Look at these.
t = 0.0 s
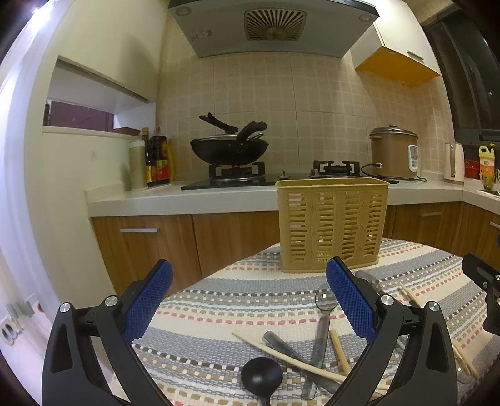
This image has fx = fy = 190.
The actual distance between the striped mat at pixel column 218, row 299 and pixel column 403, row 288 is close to 11.0 inches.
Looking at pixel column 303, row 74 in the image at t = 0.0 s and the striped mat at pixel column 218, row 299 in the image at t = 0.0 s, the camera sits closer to the striped mat at pixel column 218, row 299 in the image at t = 0.0 s.
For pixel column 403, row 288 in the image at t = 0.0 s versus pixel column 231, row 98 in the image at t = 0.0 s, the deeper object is pixel column 231, row 98 in the image at t = 0.0 s.
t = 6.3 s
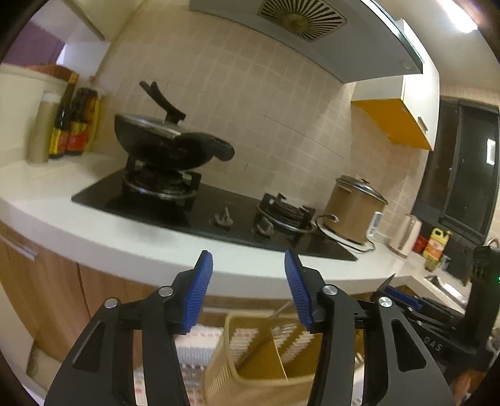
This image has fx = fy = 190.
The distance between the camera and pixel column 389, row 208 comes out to 40.6 inches.
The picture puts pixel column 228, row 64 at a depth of 25.4 inches.
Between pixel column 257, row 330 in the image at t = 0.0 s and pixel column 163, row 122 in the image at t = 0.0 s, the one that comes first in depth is pixel column 257, row 330 in the image at t = 0.0 s.
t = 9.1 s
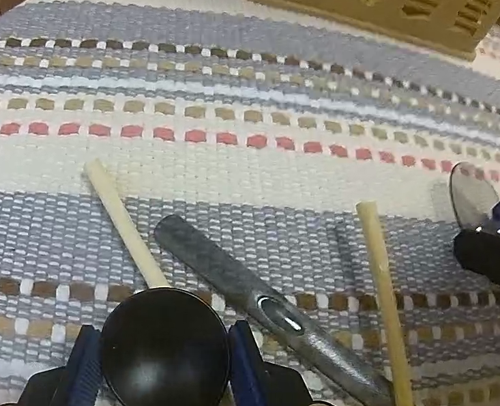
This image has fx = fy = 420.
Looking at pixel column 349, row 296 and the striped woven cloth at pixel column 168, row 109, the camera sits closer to pixel column 349, row 296.
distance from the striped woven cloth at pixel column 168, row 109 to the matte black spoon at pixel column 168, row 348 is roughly 4.2 inches
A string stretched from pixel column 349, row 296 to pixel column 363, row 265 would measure 0.6 inches.
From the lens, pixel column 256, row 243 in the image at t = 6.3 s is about 14.6 inches away.
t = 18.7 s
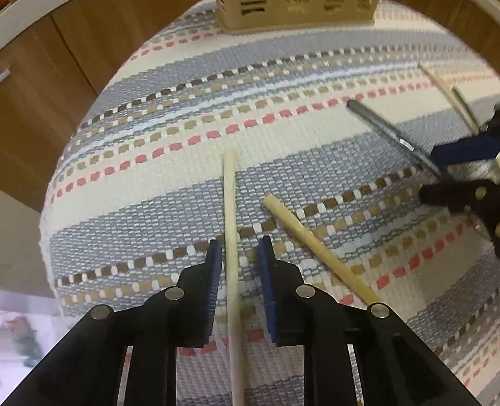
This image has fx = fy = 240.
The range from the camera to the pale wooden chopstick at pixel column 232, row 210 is 5.4 inches.
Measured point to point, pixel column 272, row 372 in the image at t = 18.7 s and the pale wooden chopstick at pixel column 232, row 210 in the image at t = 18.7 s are 3.7 inches apart.
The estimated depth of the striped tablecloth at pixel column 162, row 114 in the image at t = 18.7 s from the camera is 6.4 inches.
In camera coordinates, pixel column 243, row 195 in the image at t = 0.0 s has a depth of 17.6 inches.
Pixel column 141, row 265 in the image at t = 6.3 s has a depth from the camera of 8.6 inches.
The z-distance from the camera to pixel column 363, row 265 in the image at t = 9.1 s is 6.3 inches.
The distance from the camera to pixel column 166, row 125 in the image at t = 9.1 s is 6.7 inches.
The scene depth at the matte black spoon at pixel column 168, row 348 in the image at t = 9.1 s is 4.1 inches.
